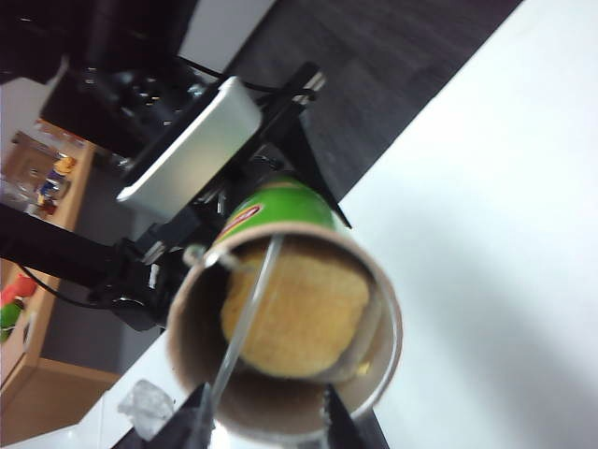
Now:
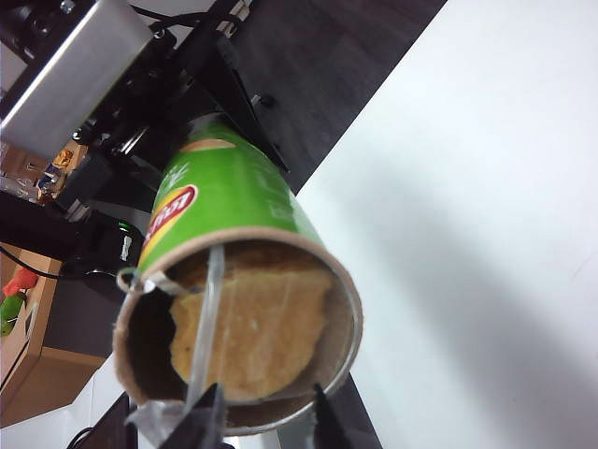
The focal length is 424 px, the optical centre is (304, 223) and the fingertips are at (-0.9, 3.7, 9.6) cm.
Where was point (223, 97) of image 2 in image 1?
[295, 157]
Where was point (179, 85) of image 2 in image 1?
[258, 147]
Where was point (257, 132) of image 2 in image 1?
[319, 181]
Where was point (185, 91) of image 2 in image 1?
[260, 150]
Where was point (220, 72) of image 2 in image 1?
[296, 138]
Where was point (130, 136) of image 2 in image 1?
[211, 188]
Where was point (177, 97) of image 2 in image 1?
[254, 156]
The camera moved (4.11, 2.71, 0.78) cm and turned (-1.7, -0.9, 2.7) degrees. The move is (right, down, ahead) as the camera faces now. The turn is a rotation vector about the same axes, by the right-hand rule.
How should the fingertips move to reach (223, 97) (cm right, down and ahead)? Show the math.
Same point in image 1: (295, 157)
Lens distortion: small
Without the rotation = (295, 157) rotated by (1.7, 0.9, -2.7) degrees = (298, 144)
Parallax in x = 298 - 223 = 75 px
Pixels from centre = 298 - 304 = -6 px
Depth = (focal length · move right - pixels from centre · move ahead) / parallax = (424 · 4.11 - (-6) · 0.78) / 75 = (1742.64 - (-4.68)) / 75 = 1747.32 / 75 = 23.3 cm
Right of the camera = (x - centre x) · depth / focal length = (223 - 304) · 23.3 / 424 = -4.5 cm
Down from the camera = (y - centre y) · depth / focal length = (97 - 223) · 23.3 / 424 = -6.9 cm
From the fingertips = (right, down, depth) - fingertips = (-4.5, -6.9, 23.3) - (-0.9, 3.7, 9.6) = (-3.6, -10.6, 13.7) cm
Would the fingertips close on that exact spot? no
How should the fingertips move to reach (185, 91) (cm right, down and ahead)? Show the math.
Same point in image 1: (260, 150)
Lens distortion: small
Without the rotation = (260, 150) rotated by (1.7, 0.9, -2.7) degrees = (263, 139)
Parallax in x = 263 - 185 = 78 px
Pixels from centre = 263 - 304 = -41 px
Depth = (focal length · move right - pixels from centre · move ahead) / parallax = (424 · 4.11 - (-41) · 0.78) / 78 = (1742.64 - (-31.98)) / 78 = 1774.62 / 78 = 22.8 cm
Right of the camera = (x - centre x) · depth / focal length = (185 - 304) · 22.8 / 424 = -6.4 cm
Down from the camera = (y - centre y) · depth / focal length = (91 - 223) · 22.8 / 424 = -7.1 cm
From the fingertips = (right, down, depth) - fingertips = (-6.4, -7.1, 22.8) - (-0.9, 3.7, 9.6) = (-5.5, -10.8, 13.2) cm
Would the fingertips close on that exact spot? no
